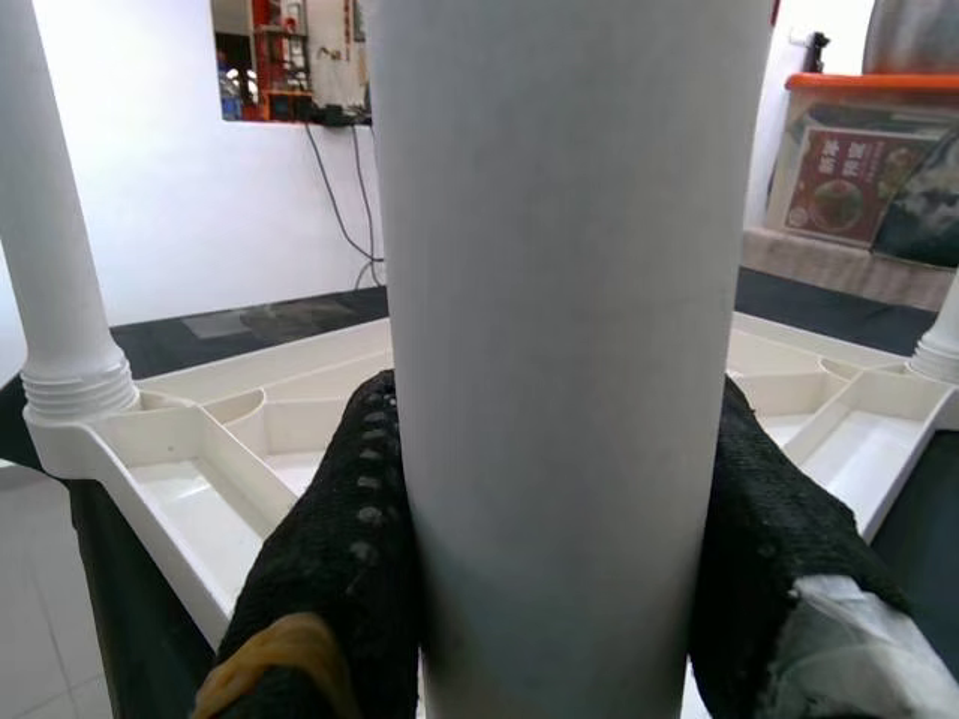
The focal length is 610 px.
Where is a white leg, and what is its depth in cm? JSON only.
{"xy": [564, 138], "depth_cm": 4.9}
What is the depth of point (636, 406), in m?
0.053
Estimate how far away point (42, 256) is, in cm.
32.5
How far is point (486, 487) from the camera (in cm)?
5.6
